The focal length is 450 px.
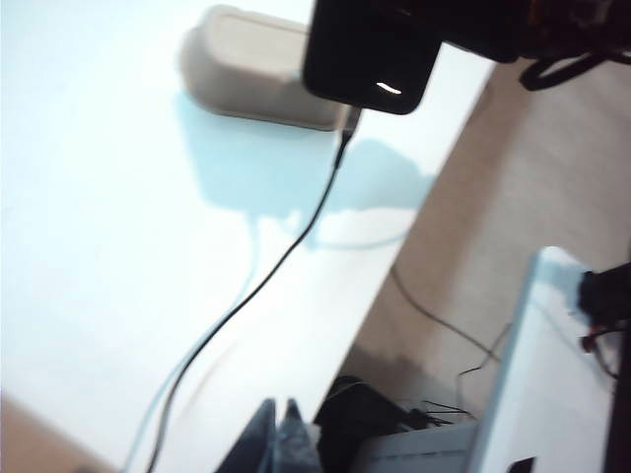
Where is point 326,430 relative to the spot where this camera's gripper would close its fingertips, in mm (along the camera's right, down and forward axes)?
(16, 391, 904)

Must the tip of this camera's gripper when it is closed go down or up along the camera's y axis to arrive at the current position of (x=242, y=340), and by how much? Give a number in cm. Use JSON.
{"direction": "down", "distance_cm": 5.0}

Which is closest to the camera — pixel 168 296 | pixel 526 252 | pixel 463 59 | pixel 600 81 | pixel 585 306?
pixel 168 296

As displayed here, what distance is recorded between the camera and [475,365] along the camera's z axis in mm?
1461

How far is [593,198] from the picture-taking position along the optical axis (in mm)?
2086

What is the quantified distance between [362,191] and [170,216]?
0.673 ft

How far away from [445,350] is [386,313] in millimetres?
229

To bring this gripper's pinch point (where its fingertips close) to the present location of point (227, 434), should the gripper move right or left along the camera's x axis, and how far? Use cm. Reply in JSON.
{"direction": "left", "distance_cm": 6.7}

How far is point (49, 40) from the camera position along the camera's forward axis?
0.415m

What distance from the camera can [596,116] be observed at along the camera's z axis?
2.376 metres

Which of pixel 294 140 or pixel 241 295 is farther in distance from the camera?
pixel 294 140

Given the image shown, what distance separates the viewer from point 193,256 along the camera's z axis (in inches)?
15.49

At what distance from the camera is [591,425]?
0.497 metres

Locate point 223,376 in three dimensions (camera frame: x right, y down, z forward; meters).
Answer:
(-0.082, 0.114, 0.367)

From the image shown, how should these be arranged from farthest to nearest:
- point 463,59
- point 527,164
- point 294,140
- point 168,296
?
point 527,164 > point 463,59 > point 294,140 > point 168,296

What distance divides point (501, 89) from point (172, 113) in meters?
2.022

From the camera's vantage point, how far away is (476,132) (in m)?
1.918

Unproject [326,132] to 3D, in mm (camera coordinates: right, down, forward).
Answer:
(3, -119, 505)

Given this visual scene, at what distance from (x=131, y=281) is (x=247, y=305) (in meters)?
0.098

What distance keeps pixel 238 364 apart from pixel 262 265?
0.091m

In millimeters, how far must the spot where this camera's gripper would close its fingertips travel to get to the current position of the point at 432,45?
248

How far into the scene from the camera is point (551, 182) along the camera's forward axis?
1.995 m

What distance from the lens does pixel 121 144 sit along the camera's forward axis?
40.6cm

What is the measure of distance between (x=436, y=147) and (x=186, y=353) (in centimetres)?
38.4

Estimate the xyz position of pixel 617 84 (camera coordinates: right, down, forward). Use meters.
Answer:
(1.722, -0.901, 2.630)

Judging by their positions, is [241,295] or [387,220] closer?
[241,295]
